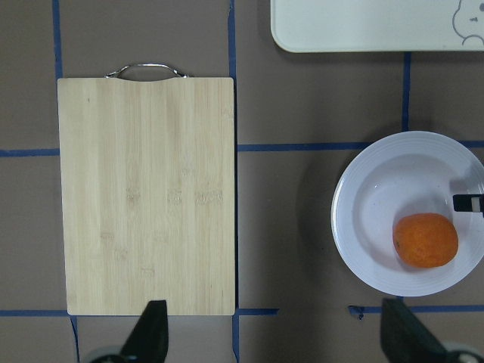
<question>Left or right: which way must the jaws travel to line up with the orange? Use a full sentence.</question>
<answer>To center on the orange, the arm must translate right.</answer>
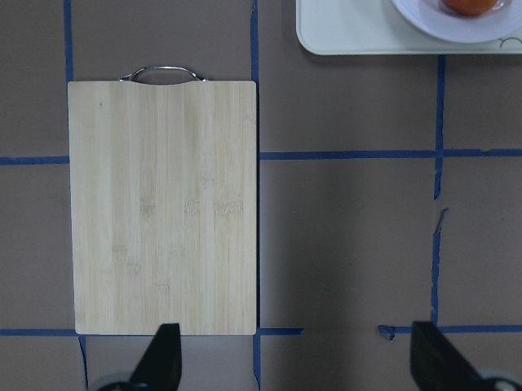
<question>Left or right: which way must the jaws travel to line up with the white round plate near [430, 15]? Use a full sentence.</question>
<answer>To center on the white round plate, the arm must translate right.</answer>
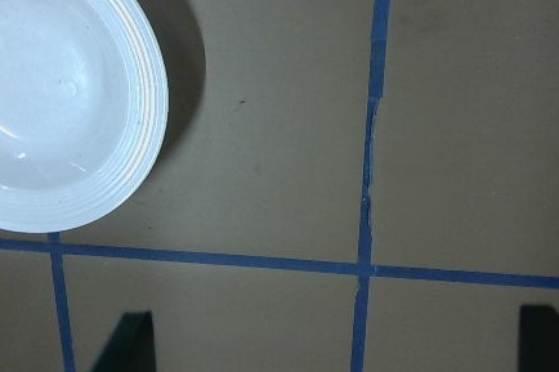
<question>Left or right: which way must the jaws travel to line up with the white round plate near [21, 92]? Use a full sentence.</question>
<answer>To center on the white round plate, the arm must translate left.</answer>
